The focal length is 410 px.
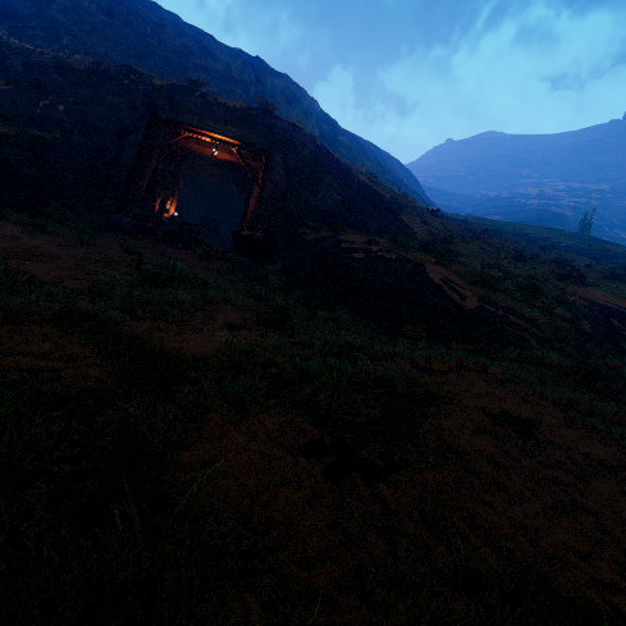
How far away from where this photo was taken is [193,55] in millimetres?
40721

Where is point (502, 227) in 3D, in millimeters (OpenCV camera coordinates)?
(22902, -10556, 51234)

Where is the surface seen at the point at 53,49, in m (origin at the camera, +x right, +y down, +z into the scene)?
(-20.41, -20.73, 29.37)

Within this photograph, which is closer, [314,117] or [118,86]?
[118,86]

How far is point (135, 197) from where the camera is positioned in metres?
16.3

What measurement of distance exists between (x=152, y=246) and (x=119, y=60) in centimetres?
2954

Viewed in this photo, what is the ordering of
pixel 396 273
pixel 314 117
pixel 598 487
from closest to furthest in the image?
pixel 598 487 < pixel 396 273 < pixel 314 117

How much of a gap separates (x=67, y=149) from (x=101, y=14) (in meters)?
31.8

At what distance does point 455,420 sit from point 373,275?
7021 millimetres

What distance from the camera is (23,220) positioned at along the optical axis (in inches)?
426

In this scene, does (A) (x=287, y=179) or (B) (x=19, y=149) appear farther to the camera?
(A) (x=287, y=179)

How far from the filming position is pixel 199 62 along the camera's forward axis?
4096 centimetres

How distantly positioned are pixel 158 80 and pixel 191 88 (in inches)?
80.1

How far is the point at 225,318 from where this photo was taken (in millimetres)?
7008

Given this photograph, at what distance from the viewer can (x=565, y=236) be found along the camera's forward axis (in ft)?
176

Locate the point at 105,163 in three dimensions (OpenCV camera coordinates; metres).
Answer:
(-9.07, -6.55, 16.86)

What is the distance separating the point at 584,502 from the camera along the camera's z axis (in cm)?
364

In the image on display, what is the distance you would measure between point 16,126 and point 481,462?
19226 mm

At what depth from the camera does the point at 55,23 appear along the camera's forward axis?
33186mm

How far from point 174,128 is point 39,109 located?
664cm

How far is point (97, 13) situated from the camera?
117ft

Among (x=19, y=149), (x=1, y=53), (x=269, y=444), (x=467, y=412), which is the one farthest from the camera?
(x=1, y=53)
